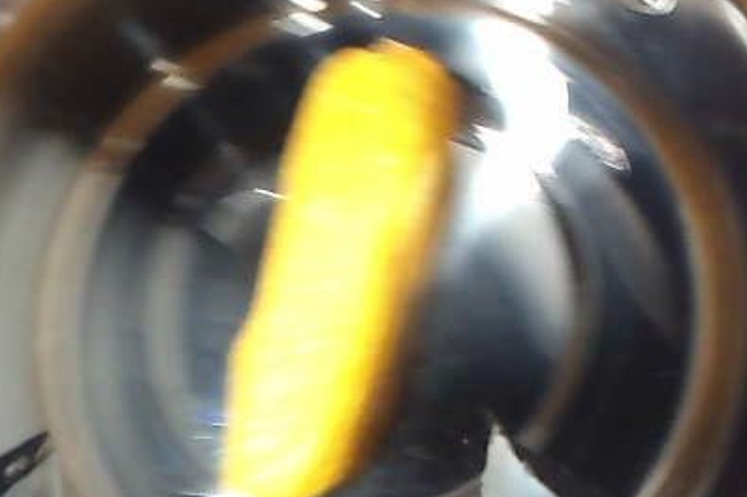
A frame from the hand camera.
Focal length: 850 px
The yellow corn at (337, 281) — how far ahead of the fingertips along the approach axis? 3.1 inches
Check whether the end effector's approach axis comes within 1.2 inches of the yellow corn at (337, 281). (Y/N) Y
